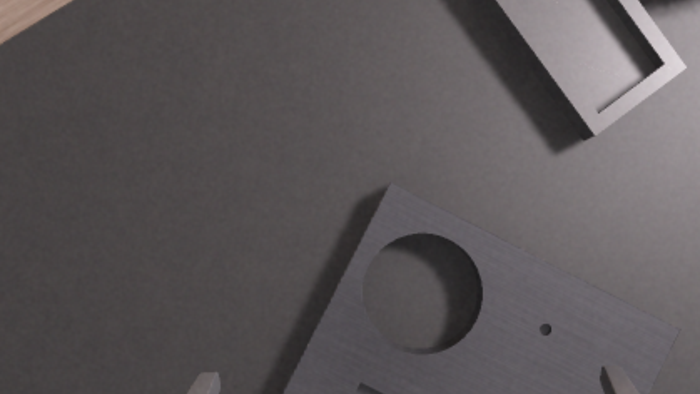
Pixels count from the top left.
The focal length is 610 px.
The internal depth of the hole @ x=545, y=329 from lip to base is 0.3 centimeters.
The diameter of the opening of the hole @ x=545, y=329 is 0.5 centimeters.
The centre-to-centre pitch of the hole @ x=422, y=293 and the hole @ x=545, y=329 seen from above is 5.3 centimeters.
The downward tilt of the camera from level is 85°.
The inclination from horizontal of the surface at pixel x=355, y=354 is 0°.
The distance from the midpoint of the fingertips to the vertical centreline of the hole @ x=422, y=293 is 1.3 centimeters.
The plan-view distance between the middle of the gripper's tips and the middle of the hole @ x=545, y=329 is 6.3 centimeters.
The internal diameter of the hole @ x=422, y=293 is 5.0 centimeters.
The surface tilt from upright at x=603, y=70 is 90°.
